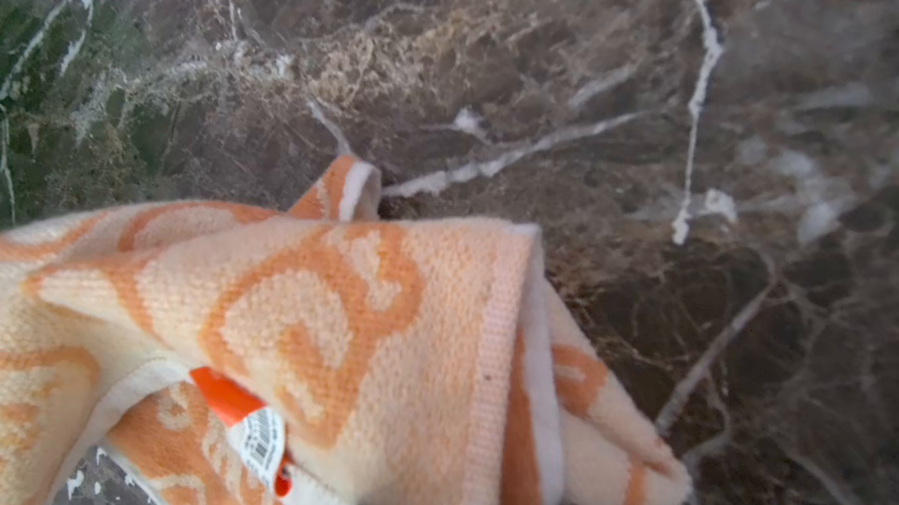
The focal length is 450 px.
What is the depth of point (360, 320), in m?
0.086
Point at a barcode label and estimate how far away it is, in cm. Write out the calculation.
Position in the image: (258, 437)
Edges: (246, 417), (280, 464)
Span in pixels = √((280 − 246)² + (464 − 417)²) = 58 px
Real span ≈ 1.3 cm
Depth = focal length × real span / span in pixels = 450 × 1.3 / 58 = 10.1 cm
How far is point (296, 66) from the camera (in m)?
0.164
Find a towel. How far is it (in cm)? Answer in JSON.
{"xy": [453, 415], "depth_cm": 8.0}
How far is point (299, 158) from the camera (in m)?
0.164
